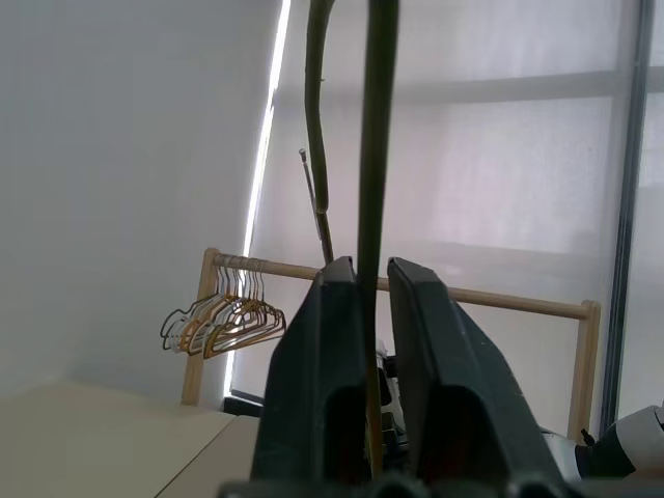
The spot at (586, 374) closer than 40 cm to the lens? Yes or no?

No

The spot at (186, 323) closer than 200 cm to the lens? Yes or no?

Yes

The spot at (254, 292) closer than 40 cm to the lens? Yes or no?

No

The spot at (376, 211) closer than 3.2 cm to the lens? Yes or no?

No

